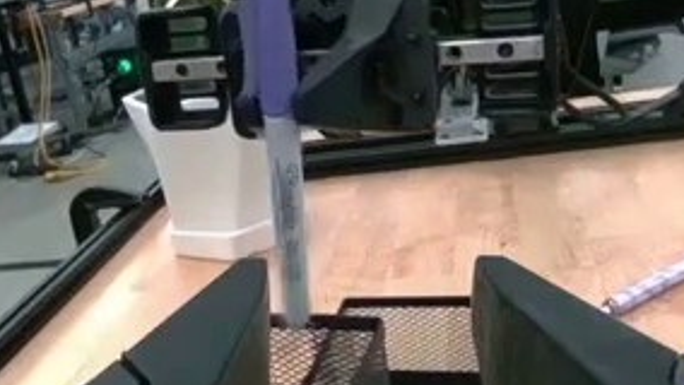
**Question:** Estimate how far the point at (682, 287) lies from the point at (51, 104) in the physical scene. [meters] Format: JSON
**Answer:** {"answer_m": 4.56}

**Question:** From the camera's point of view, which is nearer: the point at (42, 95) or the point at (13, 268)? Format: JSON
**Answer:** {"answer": "point at (13, 268)"}

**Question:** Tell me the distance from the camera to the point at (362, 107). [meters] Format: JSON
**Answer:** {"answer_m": 0.30}

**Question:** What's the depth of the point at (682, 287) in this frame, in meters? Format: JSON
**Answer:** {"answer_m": 0.49}

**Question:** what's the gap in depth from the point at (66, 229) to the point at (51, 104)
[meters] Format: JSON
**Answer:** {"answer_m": 1.42}

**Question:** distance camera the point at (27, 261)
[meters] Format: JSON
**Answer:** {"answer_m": 2.89}

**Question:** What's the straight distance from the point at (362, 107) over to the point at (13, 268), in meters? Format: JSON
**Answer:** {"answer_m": 2.84}

